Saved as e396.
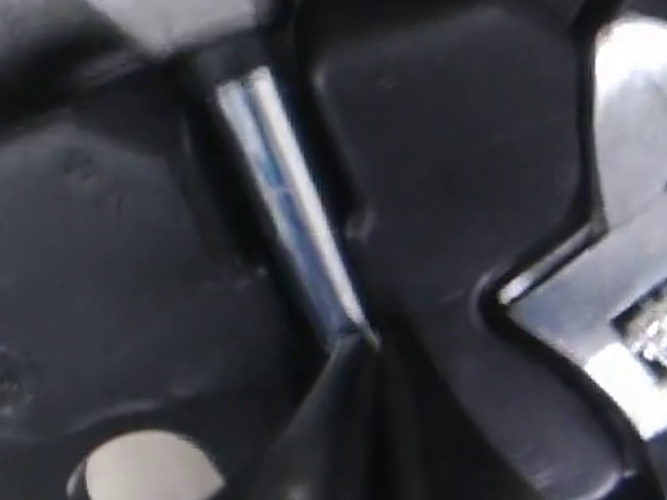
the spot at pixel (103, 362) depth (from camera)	5 inches.
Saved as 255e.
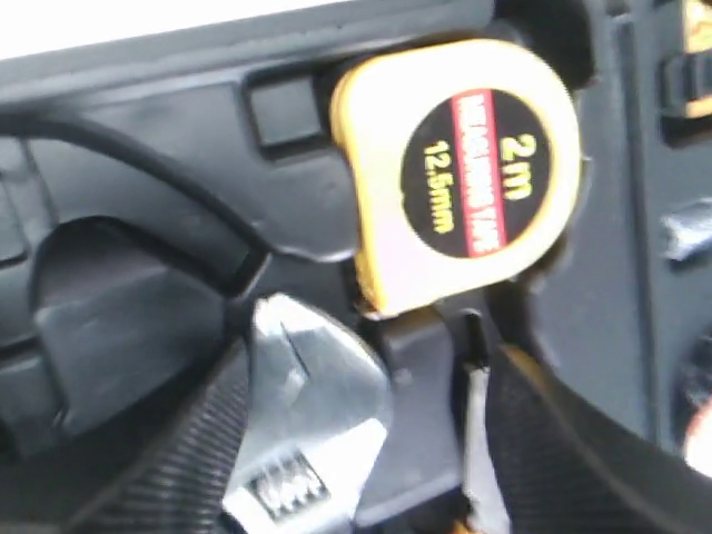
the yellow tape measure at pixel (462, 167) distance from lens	5 inches.
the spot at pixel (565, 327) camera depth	6 inches.
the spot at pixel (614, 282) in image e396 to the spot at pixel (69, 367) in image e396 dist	3 inches.
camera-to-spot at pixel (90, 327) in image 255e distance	5 inches.
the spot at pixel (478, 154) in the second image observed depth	5 inches.
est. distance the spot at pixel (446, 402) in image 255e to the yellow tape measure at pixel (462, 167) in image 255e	3 inches.
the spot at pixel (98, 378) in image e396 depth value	5 inches.
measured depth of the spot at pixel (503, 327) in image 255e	7 inches.
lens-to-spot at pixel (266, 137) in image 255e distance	5 inches.
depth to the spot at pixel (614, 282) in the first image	5 inches.
